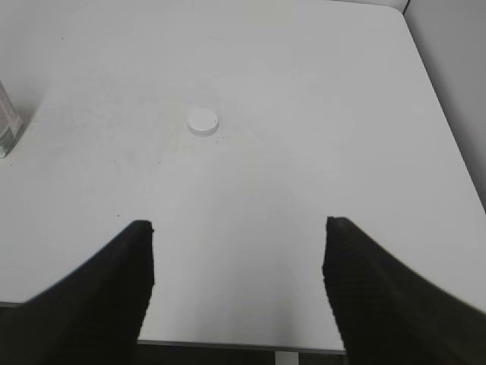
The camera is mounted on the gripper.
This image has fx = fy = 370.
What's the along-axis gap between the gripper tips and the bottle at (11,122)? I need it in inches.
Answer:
Around 12 inches
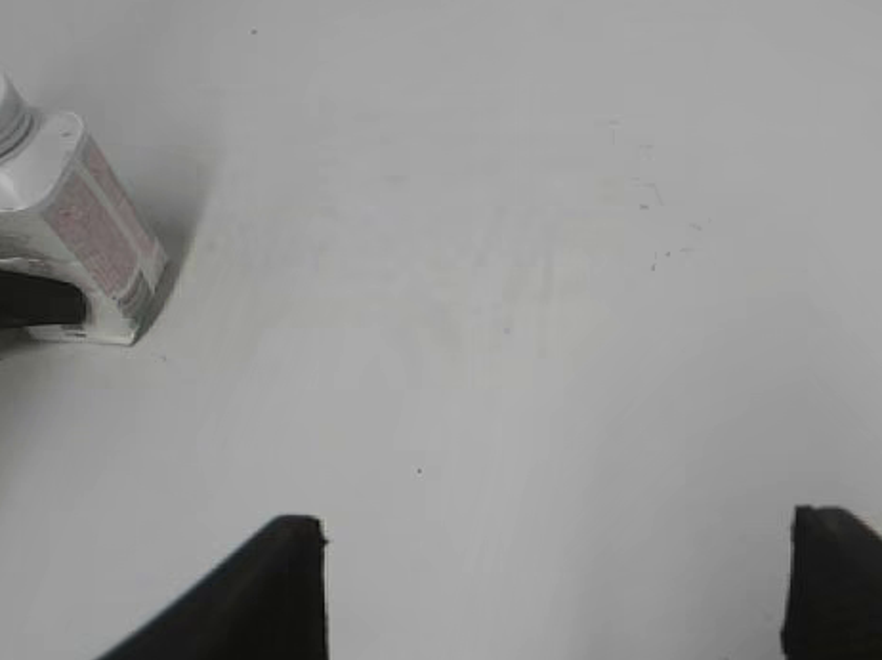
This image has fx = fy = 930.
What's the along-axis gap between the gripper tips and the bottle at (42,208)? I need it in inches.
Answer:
Around 11 inches
